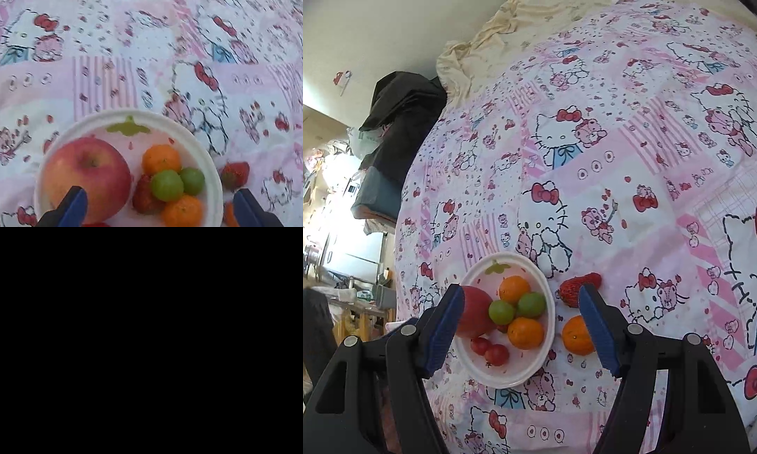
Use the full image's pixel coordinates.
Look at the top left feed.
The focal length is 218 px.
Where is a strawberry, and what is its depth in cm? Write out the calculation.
Pixel: (143, 200)
Endpoints: (137, 183), (154, 214)
Apparent span = √((154 - 137)² + (214 - 183)²) = 35 px
True span ≈ 3.6 cm
Distance = focal length · true span / apparent span = 218 · 3.6 / 35 = 22.4 cm
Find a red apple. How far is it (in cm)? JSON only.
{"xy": [87, 178], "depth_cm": 15.9}
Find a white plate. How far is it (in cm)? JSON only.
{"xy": [203, 153], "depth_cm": 25.0}
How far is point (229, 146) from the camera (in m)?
0.272
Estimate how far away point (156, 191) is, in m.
0.200
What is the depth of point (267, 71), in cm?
33.7
